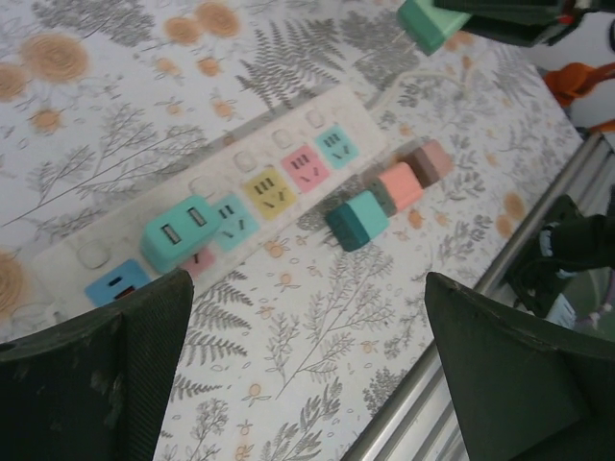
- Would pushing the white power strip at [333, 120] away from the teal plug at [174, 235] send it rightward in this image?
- Yes.
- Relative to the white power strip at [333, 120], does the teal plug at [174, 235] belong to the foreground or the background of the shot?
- The foreground.
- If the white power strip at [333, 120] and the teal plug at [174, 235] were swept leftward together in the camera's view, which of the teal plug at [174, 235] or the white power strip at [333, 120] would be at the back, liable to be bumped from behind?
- The white power strip.
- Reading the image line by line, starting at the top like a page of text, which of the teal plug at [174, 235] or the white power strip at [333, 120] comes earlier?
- The white power strip.
